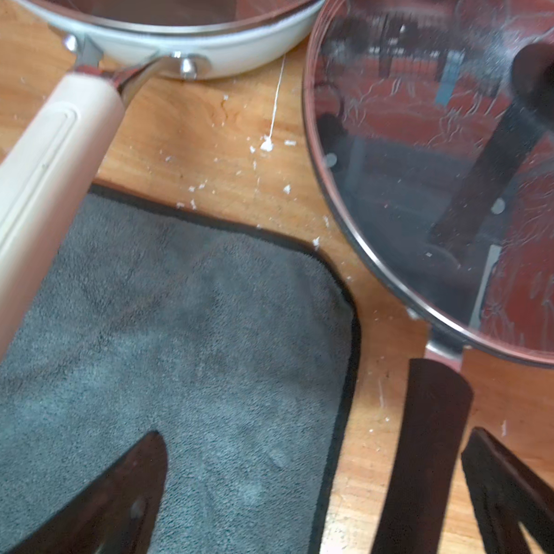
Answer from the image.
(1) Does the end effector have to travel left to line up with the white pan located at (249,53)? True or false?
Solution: true
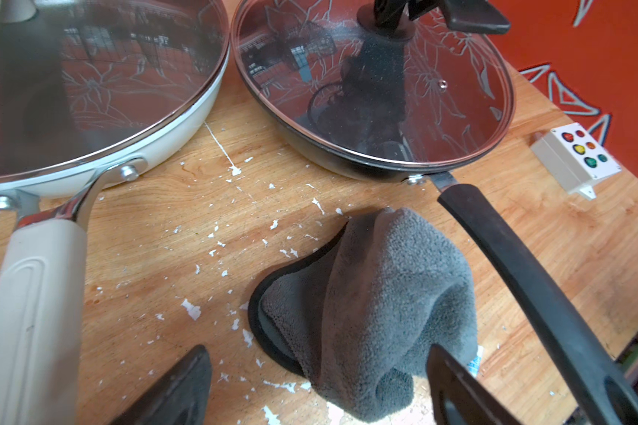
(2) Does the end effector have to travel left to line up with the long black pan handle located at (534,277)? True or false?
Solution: false
